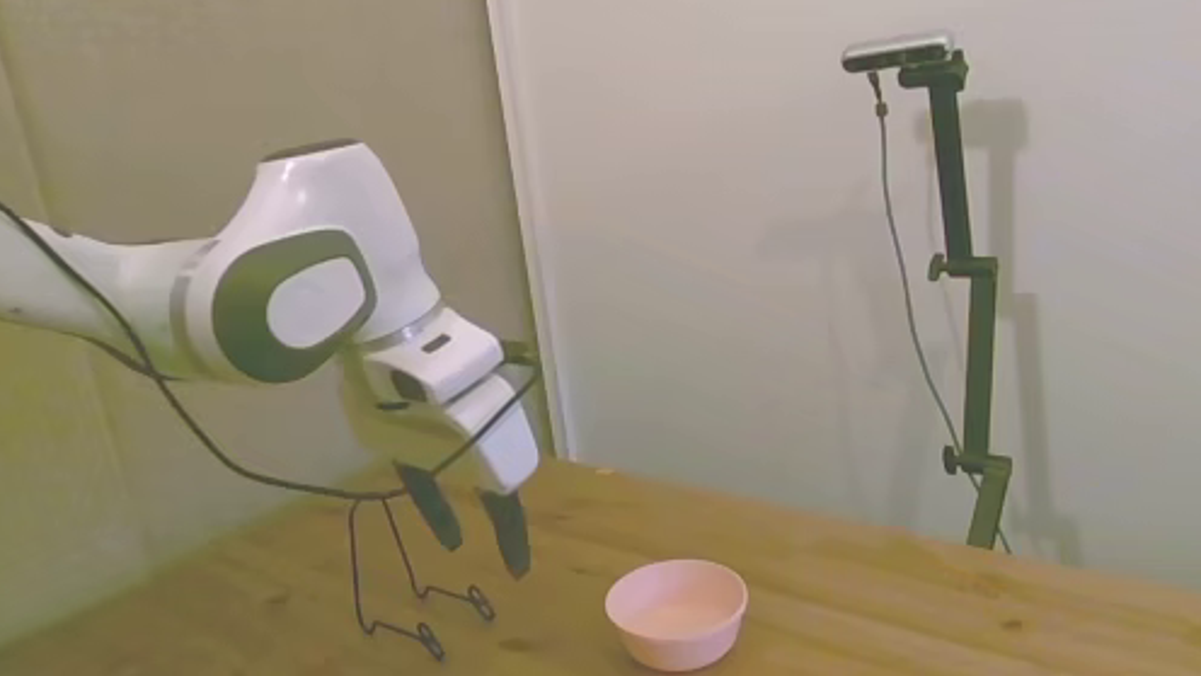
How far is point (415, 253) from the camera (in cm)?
65.9
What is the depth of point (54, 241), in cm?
57.8
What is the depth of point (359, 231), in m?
0.621
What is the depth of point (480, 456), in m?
0.652
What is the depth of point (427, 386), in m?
0.625
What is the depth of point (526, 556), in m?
0.735
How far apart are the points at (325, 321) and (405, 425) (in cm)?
15.2
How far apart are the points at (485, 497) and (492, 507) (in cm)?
0.9
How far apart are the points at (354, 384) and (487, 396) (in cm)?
10.3
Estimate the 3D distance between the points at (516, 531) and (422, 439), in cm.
10.0
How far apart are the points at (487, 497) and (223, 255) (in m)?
0.254
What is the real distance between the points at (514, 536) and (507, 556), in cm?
1.7
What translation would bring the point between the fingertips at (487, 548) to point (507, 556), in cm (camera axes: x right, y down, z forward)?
2.0, -0.5, -4.7
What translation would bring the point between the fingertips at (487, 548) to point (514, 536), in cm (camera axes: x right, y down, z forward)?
2.6, -2.1, -5.0
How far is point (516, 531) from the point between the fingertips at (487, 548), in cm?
6.2
